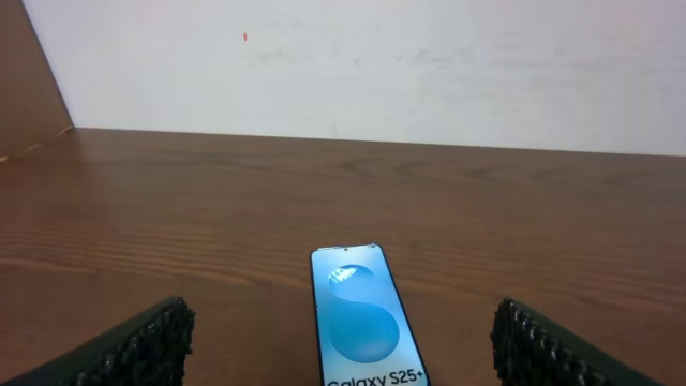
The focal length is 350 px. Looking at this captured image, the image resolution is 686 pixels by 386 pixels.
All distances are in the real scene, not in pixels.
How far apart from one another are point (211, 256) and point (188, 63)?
37.3cm

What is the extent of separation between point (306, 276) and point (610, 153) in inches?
22.90

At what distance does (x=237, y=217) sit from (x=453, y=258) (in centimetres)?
25.0

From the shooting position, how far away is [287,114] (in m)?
0.601

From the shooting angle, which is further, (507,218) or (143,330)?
(507,218)

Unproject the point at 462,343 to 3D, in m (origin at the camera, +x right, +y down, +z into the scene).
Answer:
(0.094, 0.120, 0.277)

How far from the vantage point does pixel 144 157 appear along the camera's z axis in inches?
21.48

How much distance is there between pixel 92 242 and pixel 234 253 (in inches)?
6.14

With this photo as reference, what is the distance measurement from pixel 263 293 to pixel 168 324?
241mm

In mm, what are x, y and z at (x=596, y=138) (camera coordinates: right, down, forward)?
(428, -93, 588)

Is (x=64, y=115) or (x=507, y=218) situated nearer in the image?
(x=507, y=218)

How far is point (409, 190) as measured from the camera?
0.476m

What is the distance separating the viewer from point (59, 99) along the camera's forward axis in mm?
611

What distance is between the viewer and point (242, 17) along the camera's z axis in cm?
53.0

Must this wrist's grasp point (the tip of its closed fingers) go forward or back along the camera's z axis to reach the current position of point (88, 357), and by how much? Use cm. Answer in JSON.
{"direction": "back", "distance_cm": 3.3}

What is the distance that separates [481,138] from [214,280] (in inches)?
19.03

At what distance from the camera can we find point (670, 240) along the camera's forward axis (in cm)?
39.5

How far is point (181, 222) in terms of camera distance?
404 mm

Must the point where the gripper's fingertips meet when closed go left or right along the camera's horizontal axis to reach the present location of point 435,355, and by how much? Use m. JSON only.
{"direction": "right", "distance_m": 0.071}

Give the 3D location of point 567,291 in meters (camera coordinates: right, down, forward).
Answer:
(0.210, 0.092, 0.326)

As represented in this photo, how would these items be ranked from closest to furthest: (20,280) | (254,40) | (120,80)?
1. (20,280)
2. (254,40)
3. (120,80)

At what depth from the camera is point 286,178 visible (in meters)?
0.496

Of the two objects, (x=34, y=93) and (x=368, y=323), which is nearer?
(x=368, y=323)

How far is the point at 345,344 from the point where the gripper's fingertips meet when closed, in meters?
0.188

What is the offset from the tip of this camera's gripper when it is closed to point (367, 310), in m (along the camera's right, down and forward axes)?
(0.019, 0.064, 0.197)

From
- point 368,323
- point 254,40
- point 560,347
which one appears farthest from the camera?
point 254,40

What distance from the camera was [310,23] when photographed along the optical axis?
0.527m
